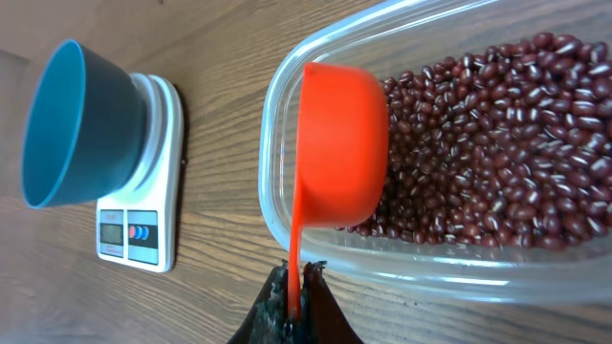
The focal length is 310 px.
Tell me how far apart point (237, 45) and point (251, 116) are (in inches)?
3.34

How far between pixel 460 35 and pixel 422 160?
0.278 feet

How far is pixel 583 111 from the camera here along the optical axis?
11.7cm

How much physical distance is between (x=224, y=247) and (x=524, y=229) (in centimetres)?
22.6

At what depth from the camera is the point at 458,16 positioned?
0.616 feet

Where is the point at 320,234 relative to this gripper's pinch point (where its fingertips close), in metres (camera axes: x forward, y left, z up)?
(0.073, -0.009, 0.000)

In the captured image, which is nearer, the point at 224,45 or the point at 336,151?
the point at 336,151

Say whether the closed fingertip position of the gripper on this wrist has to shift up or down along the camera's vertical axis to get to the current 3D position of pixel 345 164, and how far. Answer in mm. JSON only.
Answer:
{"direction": "up", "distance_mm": 37}

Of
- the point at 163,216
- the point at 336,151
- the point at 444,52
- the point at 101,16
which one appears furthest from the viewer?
the point at 101,16

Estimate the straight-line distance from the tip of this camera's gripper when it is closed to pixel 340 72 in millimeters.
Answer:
69

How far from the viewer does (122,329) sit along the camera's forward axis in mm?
357

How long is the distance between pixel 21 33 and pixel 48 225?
47.9 cm

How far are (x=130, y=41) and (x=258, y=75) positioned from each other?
0.315 m

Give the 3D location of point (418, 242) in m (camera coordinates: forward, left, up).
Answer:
(0.150, -0.056, -0.035)

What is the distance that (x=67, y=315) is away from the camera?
45.2 centimetres

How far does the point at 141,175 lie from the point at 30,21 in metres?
0.630

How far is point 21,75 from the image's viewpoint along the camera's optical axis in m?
0.862

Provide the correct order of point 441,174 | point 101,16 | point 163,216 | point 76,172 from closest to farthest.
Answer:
point 441,174
point 76,172
point 163,216
point 101,16

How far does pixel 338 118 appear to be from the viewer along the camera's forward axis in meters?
0.093

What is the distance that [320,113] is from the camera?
0.093 meters

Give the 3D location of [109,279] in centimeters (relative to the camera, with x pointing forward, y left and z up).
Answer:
(39.4, 24.8, -13.9)

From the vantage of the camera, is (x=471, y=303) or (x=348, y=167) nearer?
(x=348, y=167)

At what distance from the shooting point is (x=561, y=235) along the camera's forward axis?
11.6cm

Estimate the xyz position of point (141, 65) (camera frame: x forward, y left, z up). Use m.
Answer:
(0.439, 0.231, 0.150)

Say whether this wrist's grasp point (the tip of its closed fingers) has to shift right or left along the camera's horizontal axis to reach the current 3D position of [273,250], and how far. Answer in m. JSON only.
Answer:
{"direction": "left", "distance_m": 0.023}

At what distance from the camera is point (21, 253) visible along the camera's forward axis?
2.051 ft

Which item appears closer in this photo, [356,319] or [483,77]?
[483,77]
